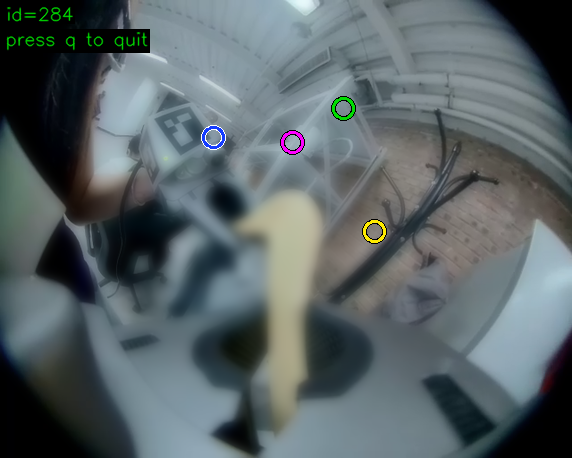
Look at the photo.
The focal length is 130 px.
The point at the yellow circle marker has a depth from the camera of 81.7cm.
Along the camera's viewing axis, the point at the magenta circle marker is 55.7cm out.
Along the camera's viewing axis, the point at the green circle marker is 59.6cm out.
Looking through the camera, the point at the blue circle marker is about 13.5cm away.
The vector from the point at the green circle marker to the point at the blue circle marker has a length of 85.3cm.
